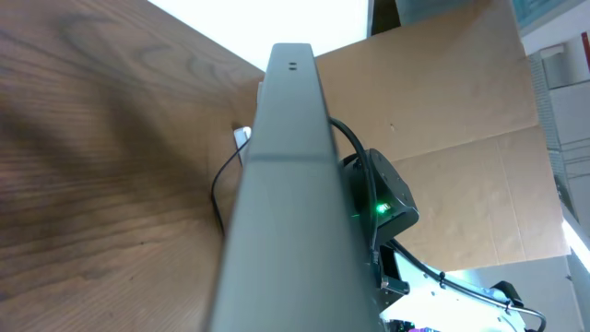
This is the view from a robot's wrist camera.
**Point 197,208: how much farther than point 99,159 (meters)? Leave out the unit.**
0.148

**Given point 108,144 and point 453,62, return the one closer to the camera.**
point 108,144

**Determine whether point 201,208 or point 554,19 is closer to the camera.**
point 201,208

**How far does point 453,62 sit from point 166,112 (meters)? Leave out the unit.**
0.862

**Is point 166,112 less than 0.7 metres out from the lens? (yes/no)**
yes

